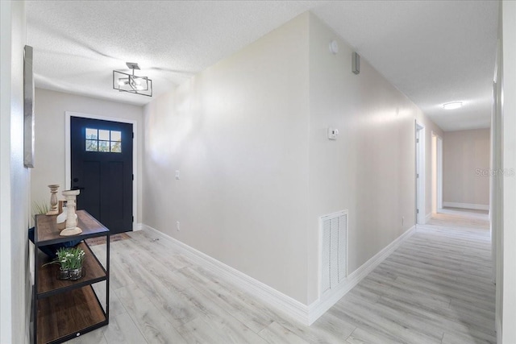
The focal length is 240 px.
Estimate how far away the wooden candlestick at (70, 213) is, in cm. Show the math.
Edges: (70, 190), (70, 235)
True span ≈ 33.6 cm
Span in the image = 235 − 190 = 45 px
Depth = focal length × true span / span in the image = 240 × 33.6 / 45 = 179.2 cm
